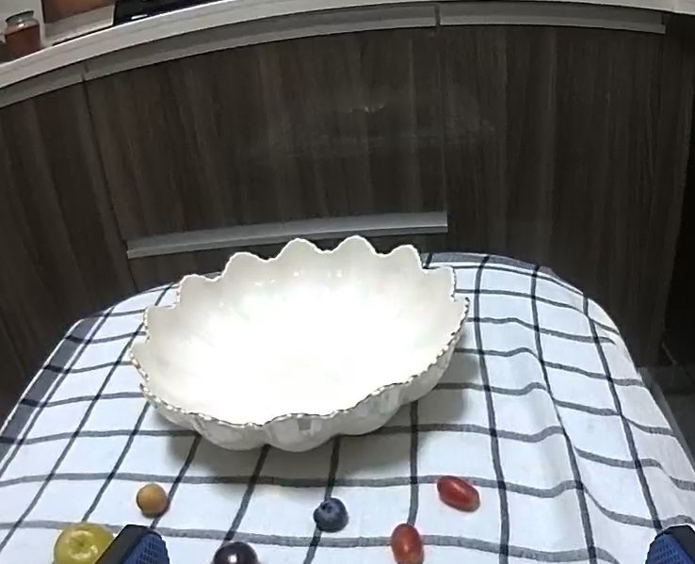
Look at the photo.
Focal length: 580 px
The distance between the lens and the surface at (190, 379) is 50.0 centimetres.
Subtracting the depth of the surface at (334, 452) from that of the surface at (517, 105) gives 42.9 centimetres.
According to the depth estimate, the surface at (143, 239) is 102.7 centimetres from the camera.
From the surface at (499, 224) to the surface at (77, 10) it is 123.3 centimetres.
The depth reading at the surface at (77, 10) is 131.9 centimetres.
